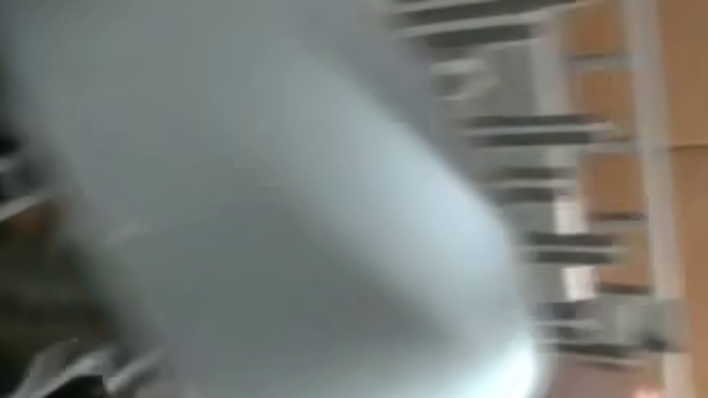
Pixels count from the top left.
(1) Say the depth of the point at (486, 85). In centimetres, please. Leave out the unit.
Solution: 30.5
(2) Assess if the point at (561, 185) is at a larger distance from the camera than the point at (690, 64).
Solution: no
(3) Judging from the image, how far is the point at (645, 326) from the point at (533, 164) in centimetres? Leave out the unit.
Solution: 11.8
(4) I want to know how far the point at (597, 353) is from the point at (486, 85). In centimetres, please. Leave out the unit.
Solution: 16.0
